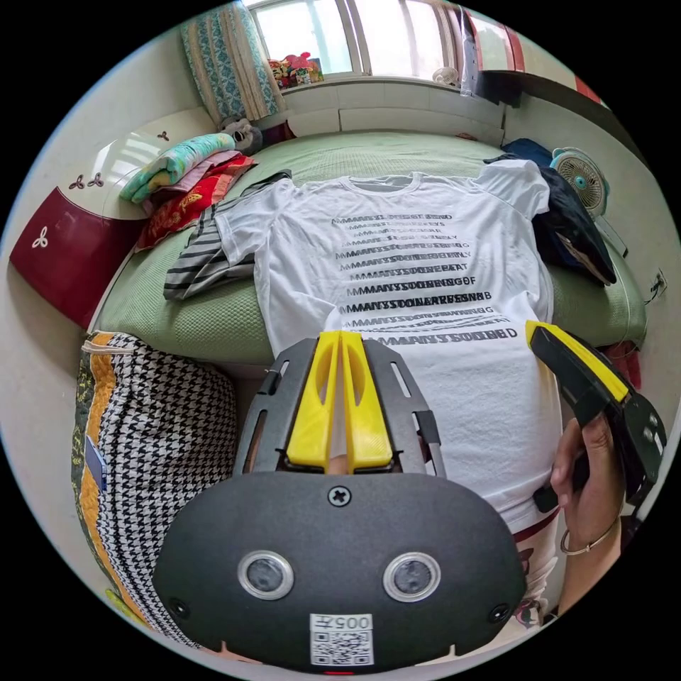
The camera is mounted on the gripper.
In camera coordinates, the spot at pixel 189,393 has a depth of 0.454 metres.
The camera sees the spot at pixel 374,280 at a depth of 0.295 metres.
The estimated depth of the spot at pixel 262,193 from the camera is 0.387 metres.
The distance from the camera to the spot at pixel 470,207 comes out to 0.330 metres.
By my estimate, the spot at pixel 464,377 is 0.182 metres from the camera.
